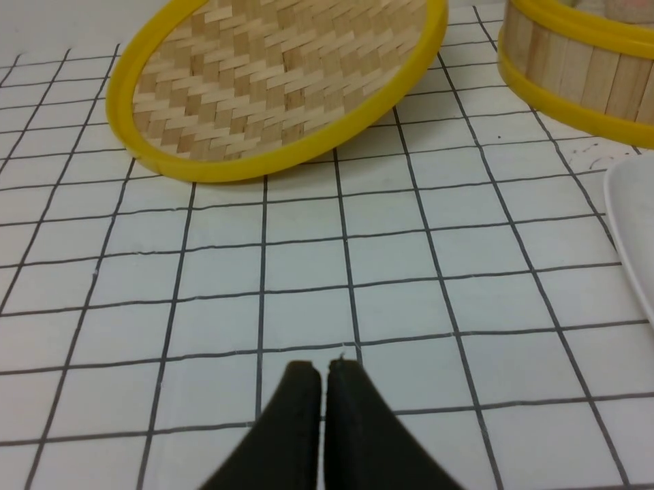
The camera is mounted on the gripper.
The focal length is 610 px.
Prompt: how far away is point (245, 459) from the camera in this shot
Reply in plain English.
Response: The estimated depth of point (245, 459) from the camera is 8.0 cm.

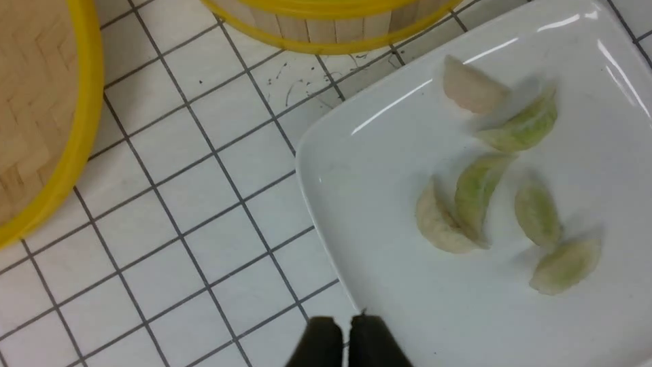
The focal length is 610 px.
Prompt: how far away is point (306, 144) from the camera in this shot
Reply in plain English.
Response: The estimated depth of point (306, 144) from the camera is 39.4 cm.

